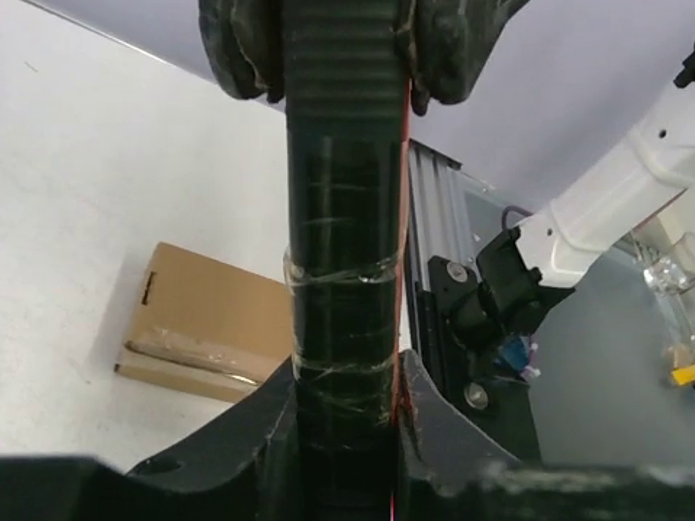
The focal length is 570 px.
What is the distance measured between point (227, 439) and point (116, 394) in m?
0.36

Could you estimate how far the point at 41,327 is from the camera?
0.41 meters

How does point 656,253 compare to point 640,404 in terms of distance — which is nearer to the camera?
point 640,404

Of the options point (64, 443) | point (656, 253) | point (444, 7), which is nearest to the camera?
point (444, 7)

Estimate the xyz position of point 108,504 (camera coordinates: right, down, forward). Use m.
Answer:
(-0.014, 0.014, 0.033)

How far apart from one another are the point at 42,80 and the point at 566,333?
66.4cm

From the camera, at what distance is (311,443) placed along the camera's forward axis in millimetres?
84

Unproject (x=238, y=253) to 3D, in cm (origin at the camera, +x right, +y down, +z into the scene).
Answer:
(-10.2, -0.6, 54.4)

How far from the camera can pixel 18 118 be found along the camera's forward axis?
1.675 feet

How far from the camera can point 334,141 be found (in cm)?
8.2

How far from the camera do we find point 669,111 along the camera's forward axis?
40.6cm

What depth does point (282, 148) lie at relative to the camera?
0.66 metres

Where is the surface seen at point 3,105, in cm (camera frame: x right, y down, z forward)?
(-29.7, -13.4, 51.1)

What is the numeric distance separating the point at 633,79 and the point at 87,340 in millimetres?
697

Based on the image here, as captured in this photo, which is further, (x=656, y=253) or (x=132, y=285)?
(x=656, y=253)

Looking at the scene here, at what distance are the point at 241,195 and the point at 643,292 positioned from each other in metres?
0.70

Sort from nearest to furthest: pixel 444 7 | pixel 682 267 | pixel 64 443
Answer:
1. pixel 444 7
2. pixel 64 443
3. pixel 682 267

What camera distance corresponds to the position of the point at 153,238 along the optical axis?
1.658 feet

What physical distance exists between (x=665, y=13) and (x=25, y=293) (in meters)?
0.72

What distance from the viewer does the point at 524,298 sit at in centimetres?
52.3

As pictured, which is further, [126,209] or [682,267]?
[682,267]

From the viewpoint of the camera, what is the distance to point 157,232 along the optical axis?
512 mm

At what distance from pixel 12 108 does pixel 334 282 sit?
0.53 meters
